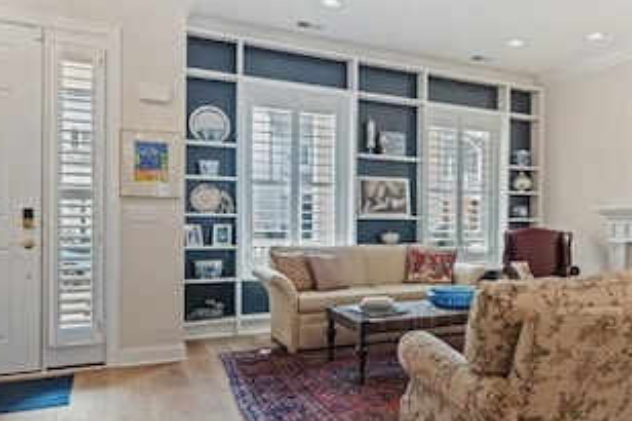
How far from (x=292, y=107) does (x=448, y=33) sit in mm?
1754

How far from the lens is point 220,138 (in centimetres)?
584

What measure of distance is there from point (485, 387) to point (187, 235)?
433cm

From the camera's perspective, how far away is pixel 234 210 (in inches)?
231

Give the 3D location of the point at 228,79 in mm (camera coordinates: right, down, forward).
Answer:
(-753, -1248, 5817)

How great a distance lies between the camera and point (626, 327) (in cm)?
167

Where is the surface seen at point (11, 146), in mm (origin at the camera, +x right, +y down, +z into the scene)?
(-1960, -421, 4456)

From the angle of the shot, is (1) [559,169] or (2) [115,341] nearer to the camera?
(2) [115,341]

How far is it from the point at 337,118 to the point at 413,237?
5.24 feet

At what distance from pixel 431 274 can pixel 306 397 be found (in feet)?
7.77

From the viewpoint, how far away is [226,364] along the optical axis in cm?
452

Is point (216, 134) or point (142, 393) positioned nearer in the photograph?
point (142, 393)

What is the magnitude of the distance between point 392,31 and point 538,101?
2.46 meters

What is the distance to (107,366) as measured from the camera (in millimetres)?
4557

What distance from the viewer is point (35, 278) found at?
14.7 ft

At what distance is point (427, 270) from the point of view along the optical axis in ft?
18.3

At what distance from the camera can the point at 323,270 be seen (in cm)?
514

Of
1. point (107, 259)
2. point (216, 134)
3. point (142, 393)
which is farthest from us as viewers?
point (216, 134)

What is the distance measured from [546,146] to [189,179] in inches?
167

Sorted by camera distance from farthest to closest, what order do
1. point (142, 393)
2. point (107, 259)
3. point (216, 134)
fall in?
1. point (216, 134)
2. point (107, 259)
3. point (142, 393)

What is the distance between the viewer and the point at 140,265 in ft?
15.3

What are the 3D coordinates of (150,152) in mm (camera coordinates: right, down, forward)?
(-1159, -424, 4690)
